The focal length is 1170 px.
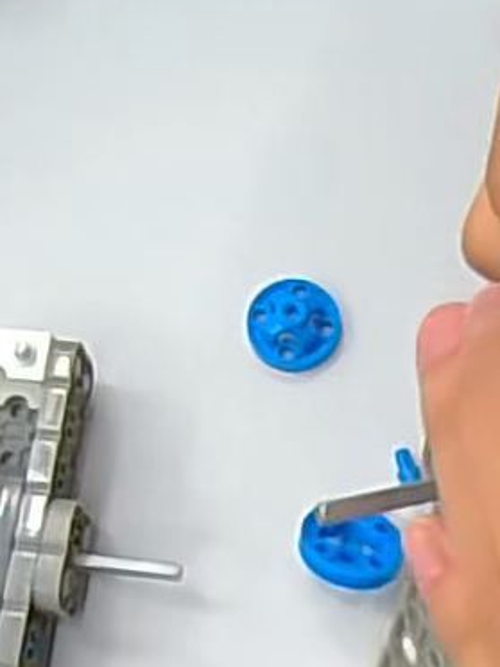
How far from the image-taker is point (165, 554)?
29.8cm

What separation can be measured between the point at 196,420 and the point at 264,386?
0.066 feet

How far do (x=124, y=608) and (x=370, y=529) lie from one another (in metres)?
0.062

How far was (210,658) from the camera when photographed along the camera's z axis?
289 mm

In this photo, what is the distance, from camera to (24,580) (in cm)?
26.7

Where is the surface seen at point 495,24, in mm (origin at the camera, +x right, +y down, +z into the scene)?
(77, -96, 357)

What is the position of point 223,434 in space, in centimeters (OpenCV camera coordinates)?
(-0.7, 2.6, 30.8)

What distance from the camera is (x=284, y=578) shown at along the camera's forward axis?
0.294 m

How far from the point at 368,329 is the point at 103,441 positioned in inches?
3.01

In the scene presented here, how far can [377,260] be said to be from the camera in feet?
1.071

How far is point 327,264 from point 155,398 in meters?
0.061

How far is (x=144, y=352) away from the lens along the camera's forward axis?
1.046ft

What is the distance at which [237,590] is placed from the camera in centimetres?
29.5

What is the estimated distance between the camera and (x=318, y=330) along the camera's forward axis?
1.017ft

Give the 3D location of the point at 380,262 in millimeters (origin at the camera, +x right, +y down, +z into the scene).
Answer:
(37, -20, 326)

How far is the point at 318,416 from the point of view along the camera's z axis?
308 mm
